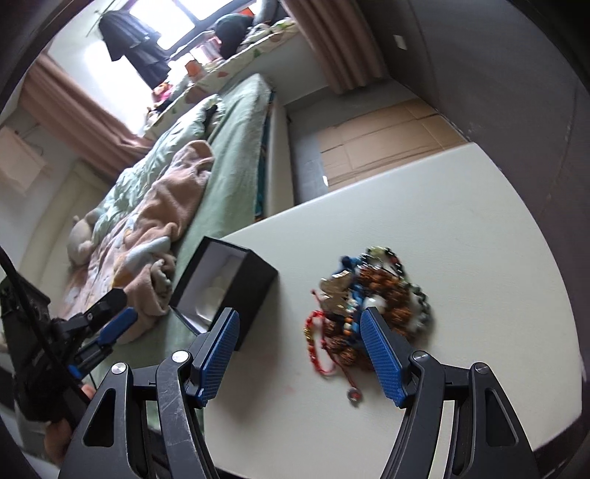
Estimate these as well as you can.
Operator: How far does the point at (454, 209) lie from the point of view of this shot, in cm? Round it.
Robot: 20 centimetres
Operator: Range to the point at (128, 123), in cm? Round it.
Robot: 132 centimetres
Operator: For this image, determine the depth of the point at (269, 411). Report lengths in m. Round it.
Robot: 0.20 metres
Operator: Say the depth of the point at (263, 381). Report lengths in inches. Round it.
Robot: 9 inches
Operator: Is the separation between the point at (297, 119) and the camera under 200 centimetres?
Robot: yes
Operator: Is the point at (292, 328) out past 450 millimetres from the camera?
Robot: no
